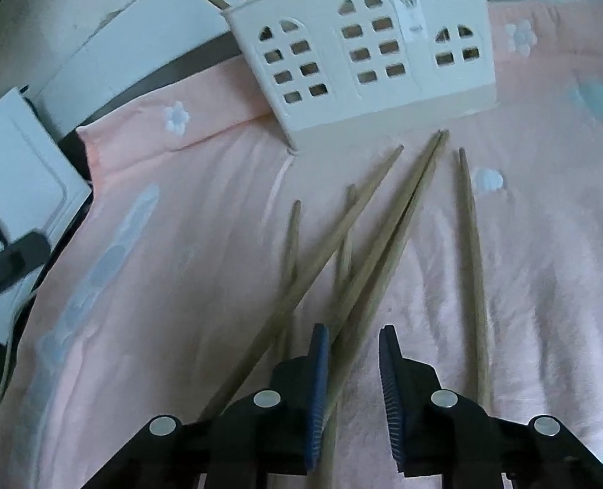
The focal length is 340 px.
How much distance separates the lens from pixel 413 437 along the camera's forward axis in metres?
0.065

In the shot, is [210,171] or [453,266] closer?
[453,266]

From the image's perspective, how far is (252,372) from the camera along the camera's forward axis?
0.170 m

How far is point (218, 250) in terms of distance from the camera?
25.0 cm

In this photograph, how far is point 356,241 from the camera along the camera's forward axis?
20.0cm

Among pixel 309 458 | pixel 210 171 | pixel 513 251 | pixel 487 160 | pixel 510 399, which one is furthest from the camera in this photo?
pixel 210 171

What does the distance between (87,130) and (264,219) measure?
35.7cm

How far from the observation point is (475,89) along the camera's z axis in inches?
8.99

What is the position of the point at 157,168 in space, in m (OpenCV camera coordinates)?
(-0.203, -0.105, 0.439)

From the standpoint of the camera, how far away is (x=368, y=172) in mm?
241

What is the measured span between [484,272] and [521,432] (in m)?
0.104

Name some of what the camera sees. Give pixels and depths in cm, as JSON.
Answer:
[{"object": "white slotted utensil holder", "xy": [368, 50], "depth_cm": 21.6}, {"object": "pink towel", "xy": [545, 227], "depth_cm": 15.0}]

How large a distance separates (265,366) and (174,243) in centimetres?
16.1

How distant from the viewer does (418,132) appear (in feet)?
0.820

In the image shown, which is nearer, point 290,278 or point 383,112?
point 290,278

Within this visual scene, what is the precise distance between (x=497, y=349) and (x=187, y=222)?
0.263 m

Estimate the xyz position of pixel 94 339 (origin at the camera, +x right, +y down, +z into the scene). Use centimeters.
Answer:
(-18.2, 8.0, 24.9)

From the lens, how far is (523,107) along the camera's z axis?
0.734 ft
